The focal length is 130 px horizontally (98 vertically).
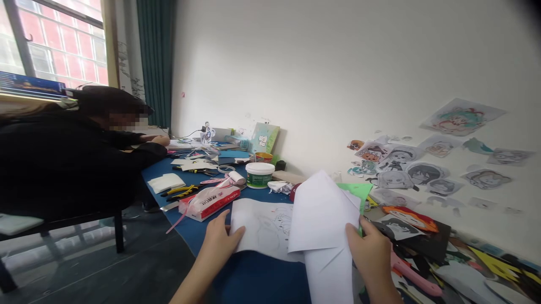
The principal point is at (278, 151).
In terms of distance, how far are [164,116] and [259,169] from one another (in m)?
2.252

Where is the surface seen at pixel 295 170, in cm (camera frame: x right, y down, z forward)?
(10.8, 16.2, 85.0)

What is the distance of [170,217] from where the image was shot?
379 millimetres

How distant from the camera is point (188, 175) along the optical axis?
0.599 m

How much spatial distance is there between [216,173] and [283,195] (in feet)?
1.177

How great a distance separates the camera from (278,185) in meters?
0.547

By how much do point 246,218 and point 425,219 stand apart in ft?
2.165

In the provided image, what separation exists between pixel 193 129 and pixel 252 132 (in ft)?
3.229

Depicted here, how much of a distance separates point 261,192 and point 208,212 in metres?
0.221

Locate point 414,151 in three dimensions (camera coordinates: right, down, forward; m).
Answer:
(0.544, 0.003, 0.540)

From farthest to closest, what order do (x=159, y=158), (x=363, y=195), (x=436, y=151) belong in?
(x=159, y=158)
(x=436, y=151)
(x=363, y=195)

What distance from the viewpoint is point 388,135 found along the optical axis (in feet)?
1.889

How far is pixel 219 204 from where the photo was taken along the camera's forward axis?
1.347 feet

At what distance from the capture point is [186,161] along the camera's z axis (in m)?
0.726

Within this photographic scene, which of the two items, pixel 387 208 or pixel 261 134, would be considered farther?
pixel 261 134

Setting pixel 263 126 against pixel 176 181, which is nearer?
pixel 176 181

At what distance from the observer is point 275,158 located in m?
0.910

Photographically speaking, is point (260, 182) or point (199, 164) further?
point (199, 164)

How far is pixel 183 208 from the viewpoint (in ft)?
1.241

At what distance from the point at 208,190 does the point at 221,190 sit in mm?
43

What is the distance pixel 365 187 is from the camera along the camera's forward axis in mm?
371

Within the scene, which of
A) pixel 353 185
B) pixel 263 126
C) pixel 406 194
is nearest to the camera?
pixel 353 185

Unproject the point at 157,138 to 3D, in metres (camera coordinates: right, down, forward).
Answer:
(-0.694, -0.096, 0.775)
